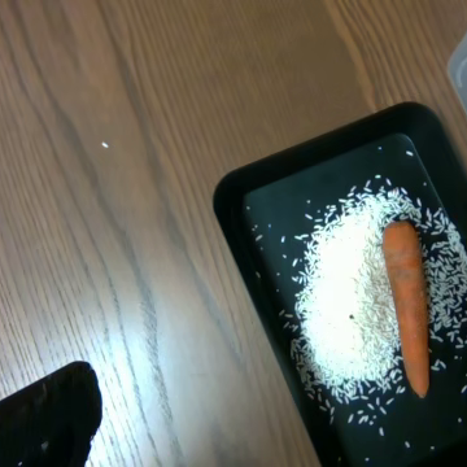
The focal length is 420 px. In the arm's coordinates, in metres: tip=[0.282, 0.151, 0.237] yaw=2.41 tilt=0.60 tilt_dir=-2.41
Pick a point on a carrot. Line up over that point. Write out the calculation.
Carrot: at (402, 248)
Going straight down, the gripper lands at: (270, 319)
Gap right in the image: about 0.100 m
Gap up in the image: about 0.056 m
Image right, in the arm's axes = (cos(yaw), sin(yaw)) = (cos(2.41), sin(2.41)) = (-0.744, 0.668)
Image up, in the arm's axes = (-sin(yaw), cos(yaw)) = (-0.668, -0.744)
Move = gap right * image right + gap up * image up = 0.100 * (-0.744, 0.668) + 0.056 * (-0.668, -0.744) = (-0.112, 0.025) m
New position = tip + move = (0.282, 0.151) + (-0.112, 0.025) = (0.170, 0.176) m
Length of the move = sqrt((-0.112)^2 + 0.025^2) = 0.115 m
Lined up before the move (within 0.02 m)? 0.115 >= 0.02, so no
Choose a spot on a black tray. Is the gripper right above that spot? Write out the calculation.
Black tray: at (296, 182)
Going straight down, the gripper lands at: (270, 319)
Gap right in the image: about 0.019 m
Gap up in the image: about 0.114 m
Image right, in the arm's axes = (cos(yaw), sin(yaw)) = (cos(2.41), sin(2.41)) = (-0.744, 0.668)
Image up, in the arm's axes = (-sin(yaw), cos(yaw)) = (-0.668, -0.744)
Move = gap right * image right + gap up * image up = 0.019 * (-0.744, 0.668) + 0.114 * (-0.668, -0.744) = (-0.090, -0.072) m
New position = tip + move = (0.282, 0.151) + (-0.090, -0.072) = (0.192, 0.079) m
Length of the move = sqrt((-0.090)^2 + (-0.072)^2) = 0.115 m
Lined up (within 0.02 m)? 0.115 >= 0.02, so no
